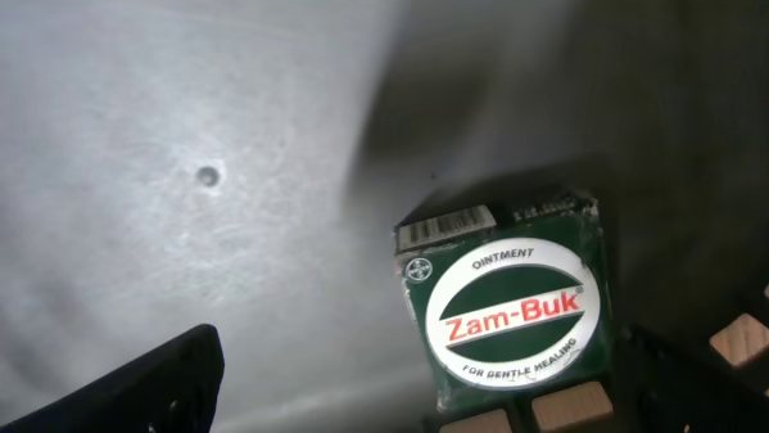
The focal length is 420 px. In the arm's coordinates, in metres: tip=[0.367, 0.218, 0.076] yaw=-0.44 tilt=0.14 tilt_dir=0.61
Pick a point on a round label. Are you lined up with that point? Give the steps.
Round label: pixel (511, 315)
Where the gripper would land: (403, 279)
Error right in the picture ≈ 0.034 m
Error up in the picture ≈ -0.014 m
Picture right, in the arm's axes = (cos(yaw), sin(yaw)) = (cos(-0.44), sin(-0.44)) = (0.905, -0.426)
Picture up, in the arm's axes = (-sin(yaw), cos(yaw)) = (0.426, 0.905)
Move = error right · picture right + error up · picture up = 0.034 · (0.905, -0.426) + (-0.014) · (0.426, 0.905) = (0.025, -0.027) m
Goal = tip + move = (0.367, 0.218) + (0.025, -0.027) = (0.392, 0.191) m
Length of the move = √(0.025² + (-0.027)²) = 0.037 m
Lined up (within 0.02 m)? 0.037 ≥ 0.02, so no
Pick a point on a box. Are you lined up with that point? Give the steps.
Box: pixel (503, 271)
Where the gripper would land: (403, 279)
Error right in the picture ≈ 0.030 m
Error up in the picture ≈ 0.002 m
Picture right, in the arm's axes = (cos(yaw), sin(yaw)) = (cos(-0.44), sin(-0.44)) = (0.905, -0.426)
Picture up, in the arm's axes = (-sin(yaw), cos(yaw)) = (0.426, 0.905)
Move = error right · picture right + error up · picture up = 0.030 · (0.905, -0.426) + 0.002 · (0.426, 0.905) = (0.028, -0.011) m
Goal = tip + move = (0.367, 0.218) + (0.028, -0.011) = (0.395, 0.207) m
Length of the move = √(0.028² + (-0.011)²) = 0.030 m
Lined up (within 0.02 m)? 0.030 ≥ 0.02, so no
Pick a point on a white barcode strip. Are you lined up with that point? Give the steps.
White barcode strip: pixel (457, 222)
Where the gripper would land: (403, 279)
Error right in the picture ≈ 0.018 m
Error up in the picture ≈ 0.014 m
Picture right, in the arm's axes = (cos(yaw), sin(yaw)) = (cos(-0.44), sin(-0.44)) = (0.905, -0.426)
Picture up, in the arm's axes = (-sin(yaw), cos(yaw)) = (0.426, 0.905)
Move = error right · picture right + error up · picture up = 0.018 · (0.905, -0.426) + 0.014 · (0.426, 0.905) = (0.022, 0.005) m
Goal = tip + move = (0.367, 0.218) + (0.022, 0.005) = (0.389, 0.223) m
Length of the move = √(0.022² + 0.005²) = 0.023 m
Lined up (within 0.02 m)? 0.023 ≥ 0.02, so no
